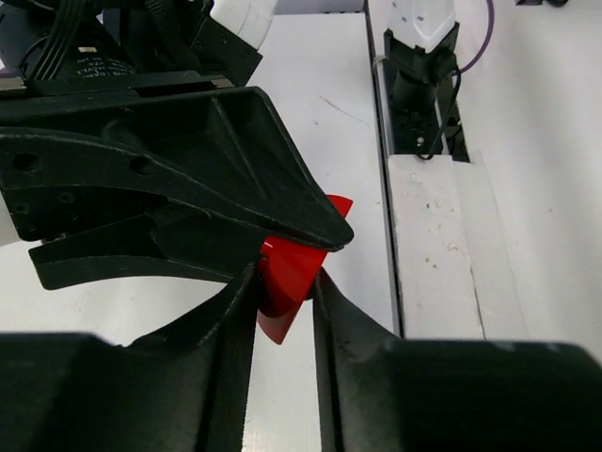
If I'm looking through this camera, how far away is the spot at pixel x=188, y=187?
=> Approx. 12.8 centimeters
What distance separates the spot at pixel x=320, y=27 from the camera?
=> Approx. 66.9 centimeters
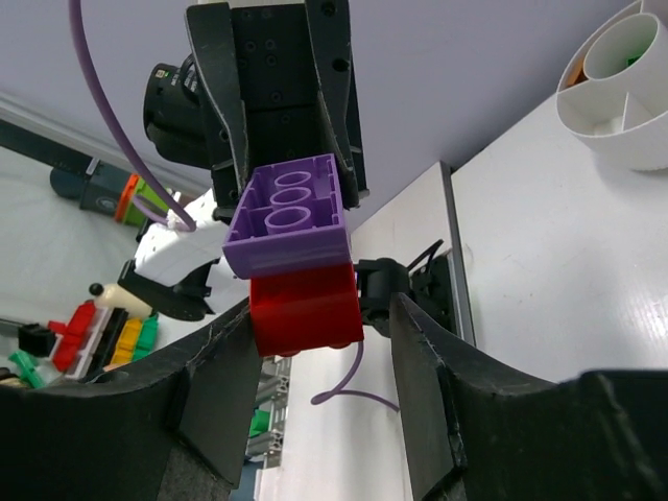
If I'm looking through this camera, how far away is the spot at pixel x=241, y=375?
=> Approx. 10.9 centimeters
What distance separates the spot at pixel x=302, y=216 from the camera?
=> Approx. 11.6 centimeters
